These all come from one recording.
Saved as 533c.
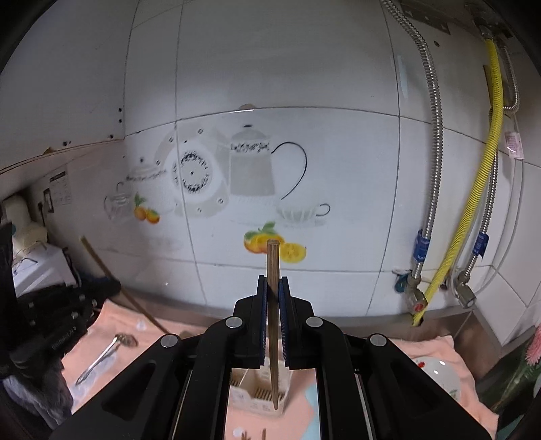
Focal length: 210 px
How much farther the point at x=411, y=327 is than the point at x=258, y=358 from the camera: 26.8 centimeters.
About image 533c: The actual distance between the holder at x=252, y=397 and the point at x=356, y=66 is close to 48.6 centimeters.
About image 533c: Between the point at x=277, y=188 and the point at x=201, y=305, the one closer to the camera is the point at x=277, y=188.
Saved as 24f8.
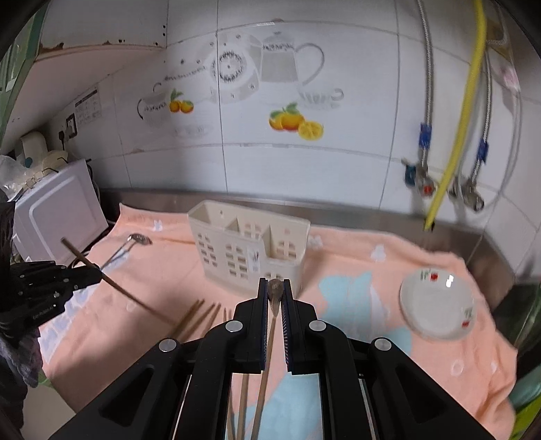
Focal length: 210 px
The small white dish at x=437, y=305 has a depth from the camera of 30.2 centimeters.
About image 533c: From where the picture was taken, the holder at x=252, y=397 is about 22.6 centimeters away.
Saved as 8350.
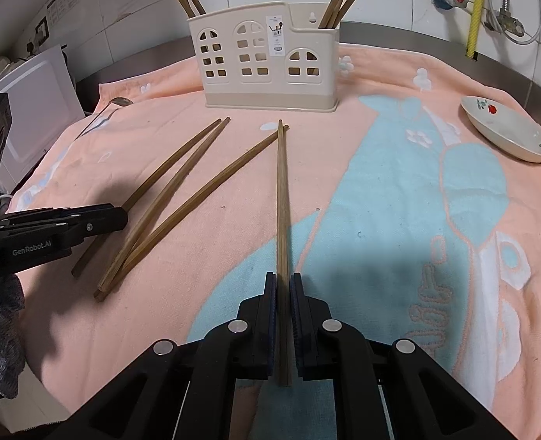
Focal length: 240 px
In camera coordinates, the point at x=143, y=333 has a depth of 11.4 centimeters.
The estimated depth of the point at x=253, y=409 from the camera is 8.6 centimeters.
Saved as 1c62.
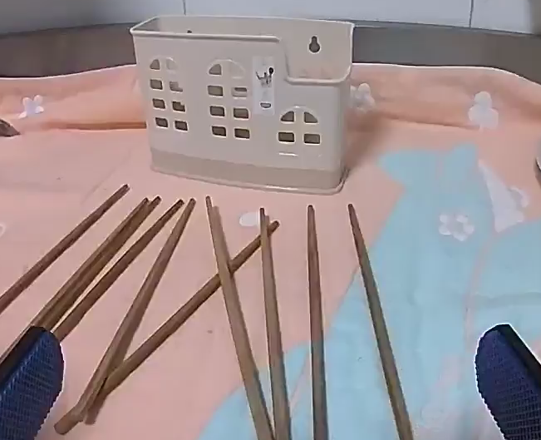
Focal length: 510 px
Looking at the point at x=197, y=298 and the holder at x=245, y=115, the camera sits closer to the point at x=197, y=298.
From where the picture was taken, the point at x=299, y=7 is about 53.9 centimeters away.
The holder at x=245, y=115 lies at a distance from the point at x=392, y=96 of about 20.0 centimeters.
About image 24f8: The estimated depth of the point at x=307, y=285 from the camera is 39.0 centimeters.
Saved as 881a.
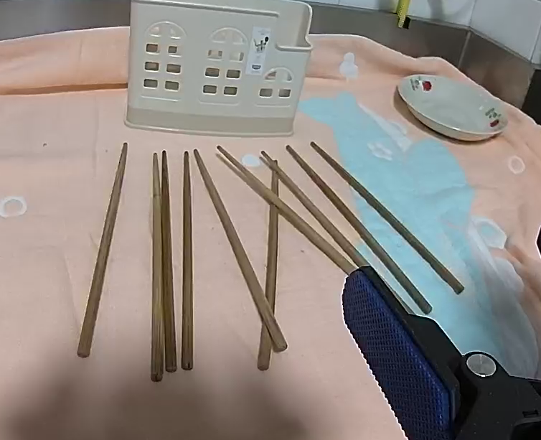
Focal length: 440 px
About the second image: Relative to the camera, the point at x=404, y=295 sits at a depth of 32.3 centimeters.
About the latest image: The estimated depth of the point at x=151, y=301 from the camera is 29.1 centimeters.
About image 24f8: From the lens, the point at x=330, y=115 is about 33.5 centimeters away.
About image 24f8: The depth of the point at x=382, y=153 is 34.5 centimeters.
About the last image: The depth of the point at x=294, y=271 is 34.4 centimeters.
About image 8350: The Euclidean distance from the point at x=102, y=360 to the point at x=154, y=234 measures 9.7 centimeters.
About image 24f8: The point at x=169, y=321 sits 31.4 centimeters from the camera.
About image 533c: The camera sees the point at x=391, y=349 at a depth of 5.2 centimeters.
